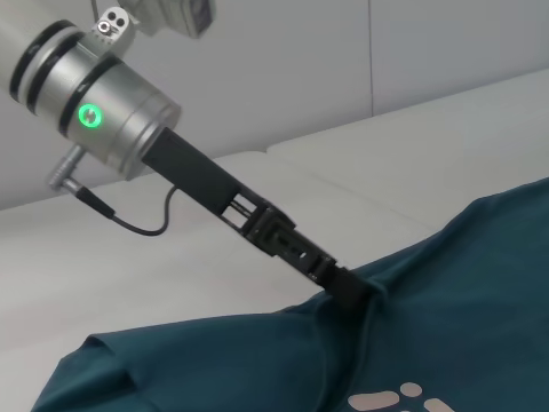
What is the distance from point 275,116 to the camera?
0.98m

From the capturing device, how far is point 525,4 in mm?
1124

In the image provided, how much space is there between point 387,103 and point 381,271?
536mm

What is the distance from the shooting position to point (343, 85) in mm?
1020

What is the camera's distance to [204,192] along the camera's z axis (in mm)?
409

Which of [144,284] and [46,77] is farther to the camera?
[144,284]

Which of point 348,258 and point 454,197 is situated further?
point 454,197

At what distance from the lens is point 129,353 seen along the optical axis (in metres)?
0.48

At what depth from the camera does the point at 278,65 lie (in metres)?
0.96

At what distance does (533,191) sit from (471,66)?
473mm

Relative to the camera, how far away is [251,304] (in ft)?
1.86

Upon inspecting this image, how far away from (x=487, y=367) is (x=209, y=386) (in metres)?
0.18

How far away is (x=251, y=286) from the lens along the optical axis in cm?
59.5

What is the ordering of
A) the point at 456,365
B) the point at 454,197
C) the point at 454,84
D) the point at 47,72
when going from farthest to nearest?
the point at 454,84
the point at 454,197
the point at 456,365
the point at 47,72

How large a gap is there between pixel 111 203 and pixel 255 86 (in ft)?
0.88

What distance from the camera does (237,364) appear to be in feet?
1.55

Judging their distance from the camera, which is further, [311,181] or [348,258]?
[311,181]

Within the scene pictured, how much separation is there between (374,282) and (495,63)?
0.71m

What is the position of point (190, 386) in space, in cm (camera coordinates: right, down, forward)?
(-5.5, 11.9, 45.7)

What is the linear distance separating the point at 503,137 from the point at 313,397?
1.862 feet

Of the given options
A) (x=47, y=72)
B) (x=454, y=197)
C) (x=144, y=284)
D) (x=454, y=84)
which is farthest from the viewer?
(x=454, y=84)

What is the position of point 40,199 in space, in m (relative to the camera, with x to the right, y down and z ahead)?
(-0.290, -0.008, 0.871)

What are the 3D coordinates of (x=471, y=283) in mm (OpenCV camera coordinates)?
(158, 62, 551)
